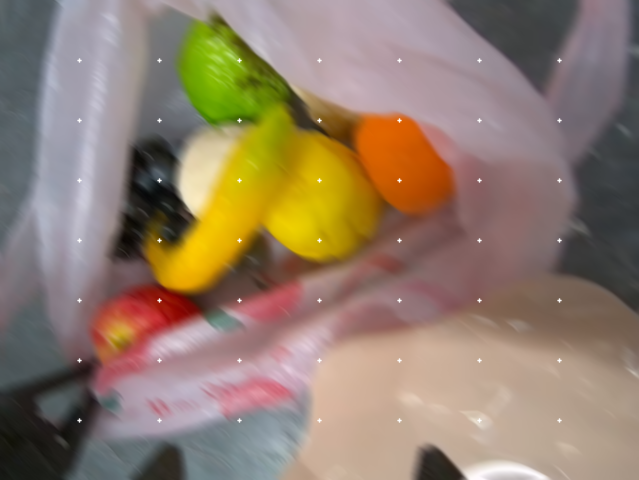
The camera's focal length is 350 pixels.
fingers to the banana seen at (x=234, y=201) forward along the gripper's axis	11 cm
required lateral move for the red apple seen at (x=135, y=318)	left
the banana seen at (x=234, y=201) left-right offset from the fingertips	left: 3 cm
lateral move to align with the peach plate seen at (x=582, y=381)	right: 12 cm
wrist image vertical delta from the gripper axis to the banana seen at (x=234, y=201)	up: 3 cm
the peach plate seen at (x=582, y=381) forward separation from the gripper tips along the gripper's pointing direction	4 cm
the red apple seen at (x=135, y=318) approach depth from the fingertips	13 cm
